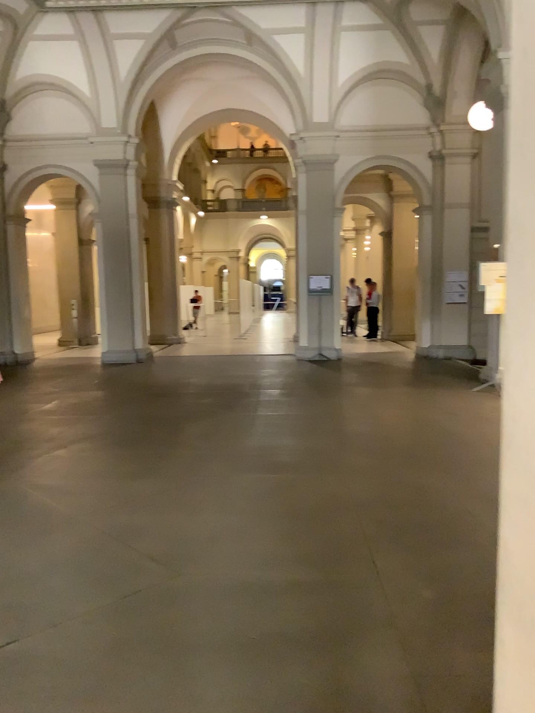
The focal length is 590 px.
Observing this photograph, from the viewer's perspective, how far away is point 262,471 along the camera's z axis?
474 centimetres

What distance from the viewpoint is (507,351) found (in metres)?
1.01

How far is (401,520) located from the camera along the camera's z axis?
370 centimetres

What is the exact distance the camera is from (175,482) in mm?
4508

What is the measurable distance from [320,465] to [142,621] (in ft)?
8.10

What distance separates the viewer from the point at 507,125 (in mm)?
982

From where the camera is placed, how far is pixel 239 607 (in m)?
2.70

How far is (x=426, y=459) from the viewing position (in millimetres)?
4941

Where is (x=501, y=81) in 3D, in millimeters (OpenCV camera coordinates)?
(399, -454, 1007)

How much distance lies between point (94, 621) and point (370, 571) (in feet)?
4.44

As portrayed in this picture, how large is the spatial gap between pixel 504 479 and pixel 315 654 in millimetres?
1674

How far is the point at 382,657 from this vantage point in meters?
2.32

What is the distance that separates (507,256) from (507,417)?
27 centimetres

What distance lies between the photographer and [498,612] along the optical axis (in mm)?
1026

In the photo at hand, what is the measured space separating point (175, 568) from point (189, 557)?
0.46ft

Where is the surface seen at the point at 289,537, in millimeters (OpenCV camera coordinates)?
(137, 1102, 3463)

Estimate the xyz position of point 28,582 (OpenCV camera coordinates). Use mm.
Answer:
(-1196, 1171, 2979)

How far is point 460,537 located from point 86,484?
268 centimetres
